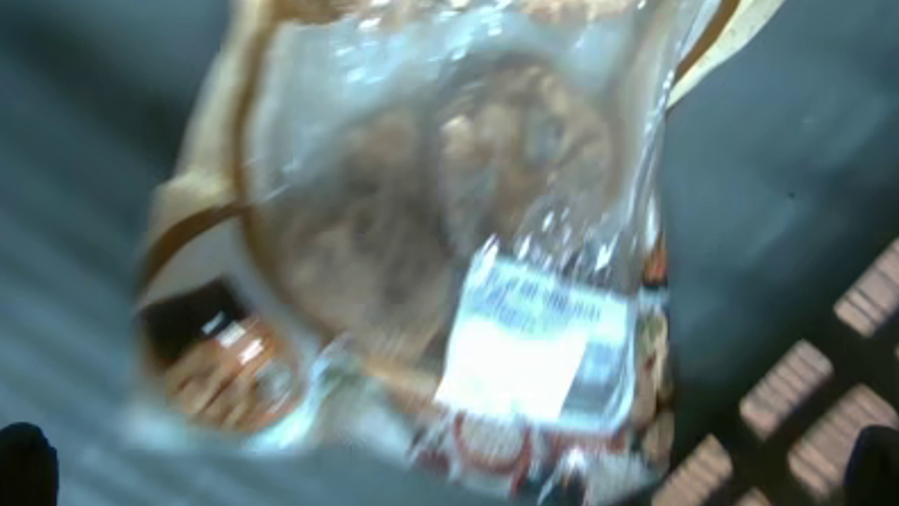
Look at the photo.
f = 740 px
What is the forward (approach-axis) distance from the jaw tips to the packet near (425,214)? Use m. 0.094 meters along the approach axis.
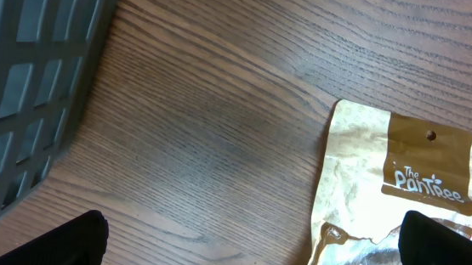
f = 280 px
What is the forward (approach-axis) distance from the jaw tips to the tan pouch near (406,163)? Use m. 0.103 meters along the approach axis.
